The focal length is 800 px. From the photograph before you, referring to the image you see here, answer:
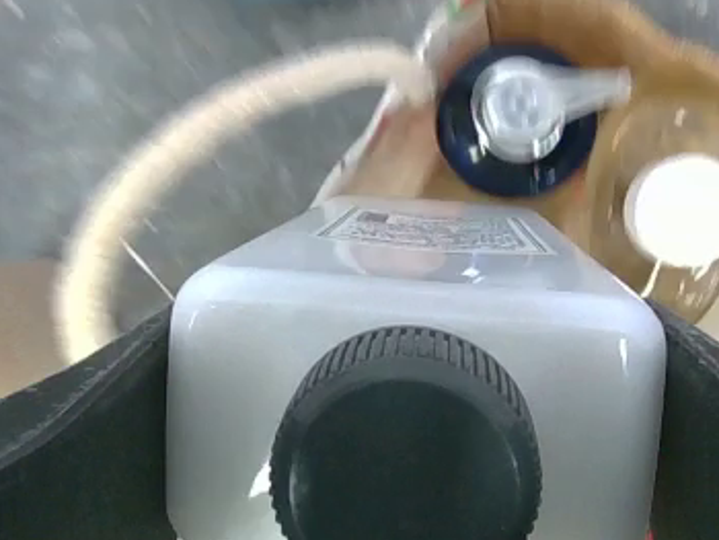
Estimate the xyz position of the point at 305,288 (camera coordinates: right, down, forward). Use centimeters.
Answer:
(-0.8, 0.3, 11.6)

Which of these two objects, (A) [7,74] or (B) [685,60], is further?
(A) [7,74]

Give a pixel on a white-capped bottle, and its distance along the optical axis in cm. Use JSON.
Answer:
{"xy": [685, 208], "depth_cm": 21.2}

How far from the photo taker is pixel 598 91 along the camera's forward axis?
0.721 feet

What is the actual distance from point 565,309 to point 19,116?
396 millimetres

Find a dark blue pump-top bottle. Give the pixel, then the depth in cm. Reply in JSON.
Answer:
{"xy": [516, 122], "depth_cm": 22.4}

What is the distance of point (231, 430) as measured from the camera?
11.9 cm

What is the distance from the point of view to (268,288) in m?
0.116

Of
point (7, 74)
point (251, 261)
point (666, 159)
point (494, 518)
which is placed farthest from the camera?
point (7, 74)

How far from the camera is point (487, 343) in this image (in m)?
0.111

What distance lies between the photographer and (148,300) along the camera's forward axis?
433 mm

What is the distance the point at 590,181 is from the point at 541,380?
0.162 metres

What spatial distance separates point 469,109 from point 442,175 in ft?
0.107

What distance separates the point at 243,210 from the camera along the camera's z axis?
42.2 cm

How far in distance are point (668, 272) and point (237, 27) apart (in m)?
0.268

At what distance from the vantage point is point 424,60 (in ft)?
0.826

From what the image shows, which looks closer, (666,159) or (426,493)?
(426,493)

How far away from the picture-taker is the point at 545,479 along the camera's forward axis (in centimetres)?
11.5

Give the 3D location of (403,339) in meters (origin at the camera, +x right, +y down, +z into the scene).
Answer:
(0.006, 0.009, 0.105)
